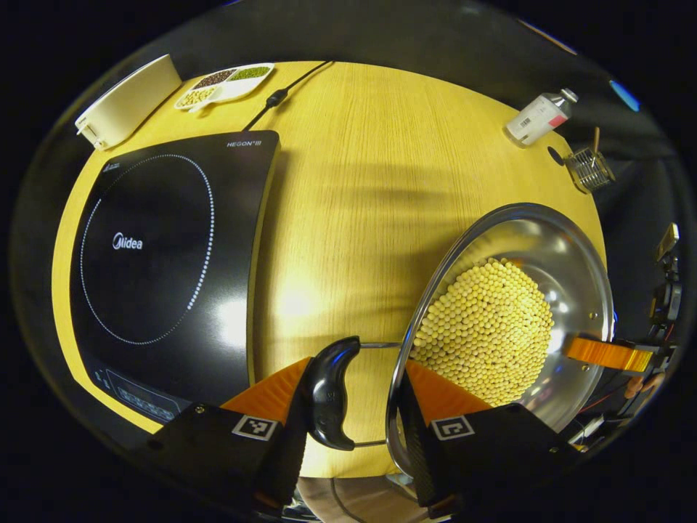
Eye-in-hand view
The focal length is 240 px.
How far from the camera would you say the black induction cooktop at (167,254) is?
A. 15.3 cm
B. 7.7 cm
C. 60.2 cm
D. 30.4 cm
A

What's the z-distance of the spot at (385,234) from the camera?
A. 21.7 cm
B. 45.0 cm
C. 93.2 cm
A

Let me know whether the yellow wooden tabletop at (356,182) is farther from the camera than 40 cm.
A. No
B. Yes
A

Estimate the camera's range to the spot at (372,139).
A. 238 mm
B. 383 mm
A

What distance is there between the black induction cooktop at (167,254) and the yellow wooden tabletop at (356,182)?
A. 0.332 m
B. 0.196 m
B

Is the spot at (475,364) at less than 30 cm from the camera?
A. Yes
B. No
A

